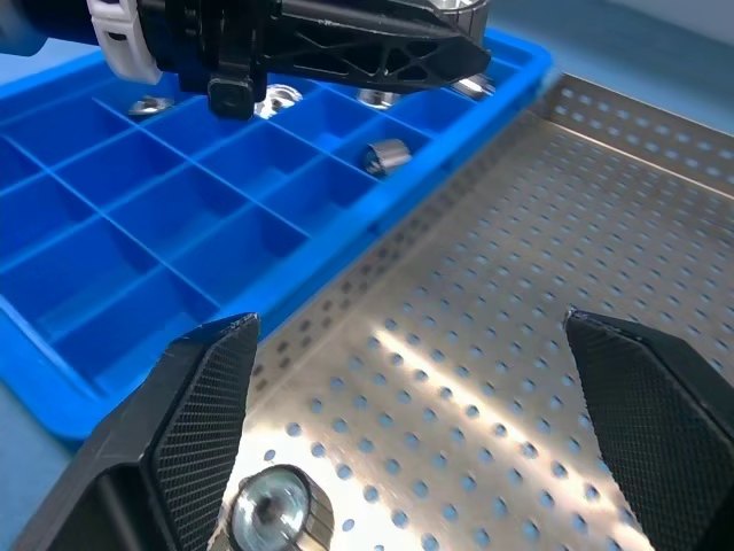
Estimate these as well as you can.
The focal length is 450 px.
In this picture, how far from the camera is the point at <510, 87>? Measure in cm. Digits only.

30.5

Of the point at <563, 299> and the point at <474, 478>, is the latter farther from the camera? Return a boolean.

false

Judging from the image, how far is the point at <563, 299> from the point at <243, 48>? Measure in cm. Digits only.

22.2

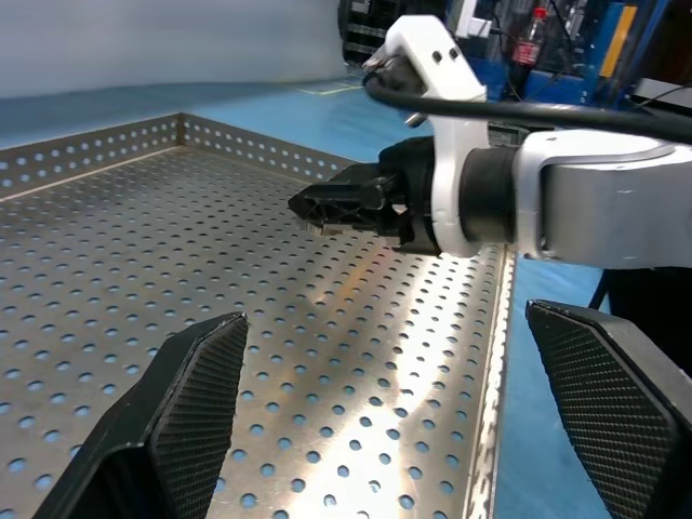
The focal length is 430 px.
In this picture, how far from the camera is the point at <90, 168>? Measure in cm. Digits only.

39.2

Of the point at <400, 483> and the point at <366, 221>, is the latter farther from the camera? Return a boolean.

true

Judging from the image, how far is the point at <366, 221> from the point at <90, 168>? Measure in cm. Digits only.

30.5

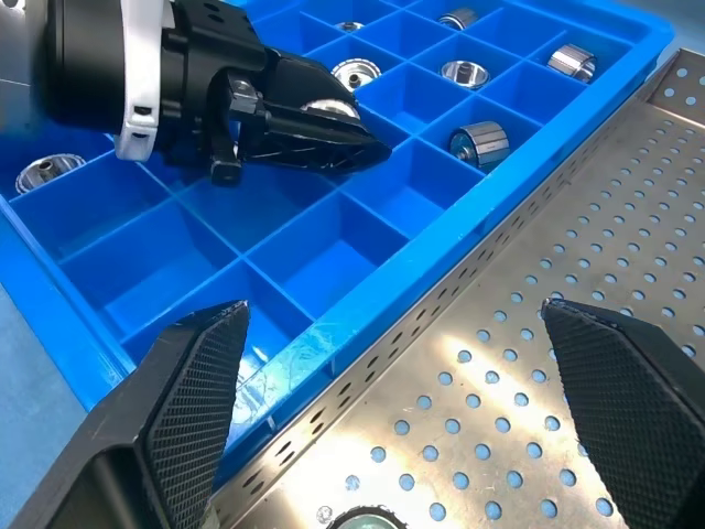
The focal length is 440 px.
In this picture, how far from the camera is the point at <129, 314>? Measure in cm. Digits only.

21.0

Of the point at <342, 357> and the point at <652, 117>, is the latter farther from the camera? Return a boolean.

true

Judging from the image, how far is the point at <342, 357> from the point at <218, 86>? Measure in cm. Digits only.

11.2

